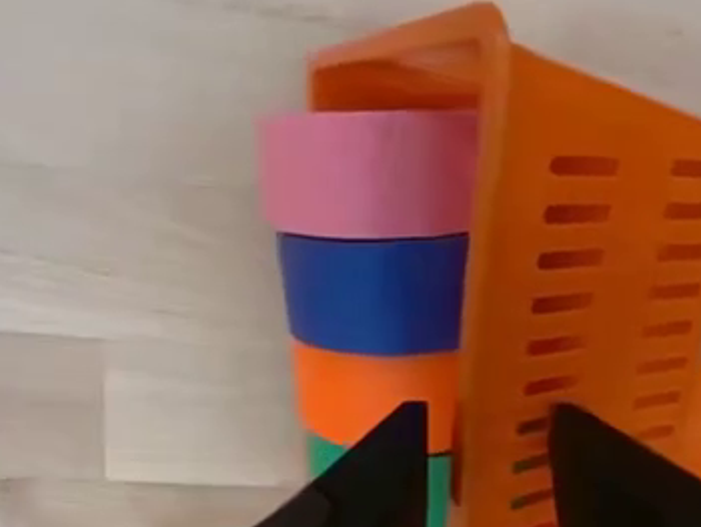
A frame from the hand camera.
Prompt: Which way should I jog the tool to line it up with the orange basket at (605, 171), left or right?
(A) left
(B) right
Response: (B) right

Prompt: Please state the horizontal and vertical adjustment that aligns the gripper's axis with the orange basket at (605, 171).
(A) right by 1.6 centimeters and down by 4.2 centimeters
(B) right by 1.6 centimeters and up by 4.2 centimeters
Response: (B) right by 1.6 centimeters and up by 4.2 centimeters

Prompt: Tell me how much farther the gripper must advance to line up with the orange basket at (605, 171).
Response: 0.9 centimeters

